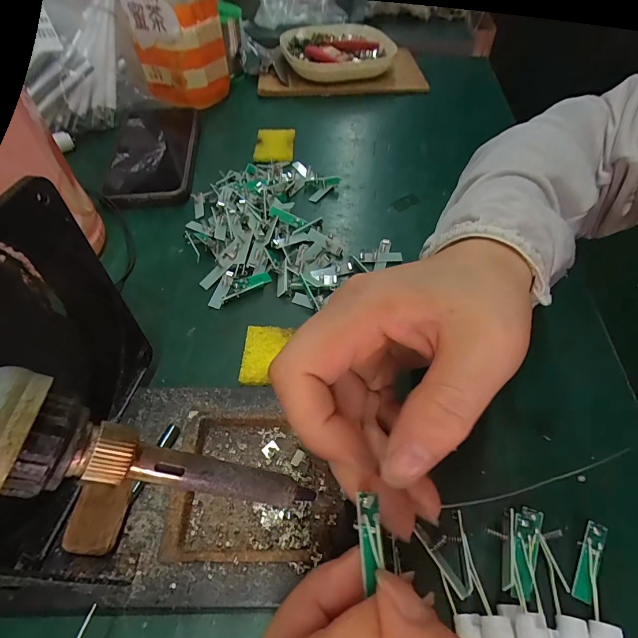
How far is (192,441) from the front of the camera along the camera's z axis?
195 millimetres

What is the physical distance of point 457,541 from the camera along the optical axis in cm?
17.4

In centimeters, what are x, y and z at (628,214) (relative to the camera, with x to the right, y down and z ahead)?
(21.6, -7.3, 26.5)

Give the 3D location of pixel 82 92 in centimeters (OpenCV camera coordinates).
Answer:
(-23.9, -22.9, 38.3)

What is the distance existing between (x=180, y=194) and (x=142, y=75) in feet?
0.712

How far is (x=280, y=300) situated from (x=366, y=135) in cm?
24.5

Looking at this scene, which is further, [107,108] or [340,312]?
[107,108]

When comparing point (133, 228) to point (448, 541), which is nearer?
point (448, 541)

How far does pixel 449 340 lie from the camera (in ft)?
0.423

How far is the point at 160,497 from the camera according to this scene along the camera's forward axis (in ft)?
0.591

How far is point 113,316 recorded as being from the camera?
19.2 cm

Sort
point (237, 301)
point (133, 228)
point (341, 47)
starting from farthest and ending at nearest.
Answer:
point (341, 47)
point (133, 228)
point (237, 301)

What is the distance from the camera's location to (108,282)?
0.595 feet

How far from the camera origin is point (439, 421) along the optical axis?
0.389 feet

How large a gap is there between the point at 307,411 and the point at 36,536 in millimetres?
139

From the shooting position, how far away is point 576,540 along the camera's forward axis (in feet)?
0.587

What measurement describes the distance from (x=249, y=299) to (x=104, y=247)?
13.0 centimetres

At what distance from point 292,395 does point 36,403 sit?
7.0 cm

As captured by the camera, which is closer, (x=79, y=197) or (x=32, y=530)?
(x=32, y=530)

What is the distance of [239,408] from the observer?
0.682ft

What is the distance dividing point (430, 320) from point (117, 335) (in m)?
0.158

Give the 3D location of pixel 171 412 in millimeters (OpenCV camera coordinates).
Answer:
(-80, 51, 206)

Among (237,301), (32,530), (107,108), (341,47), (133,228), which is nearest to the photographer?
(32,530)
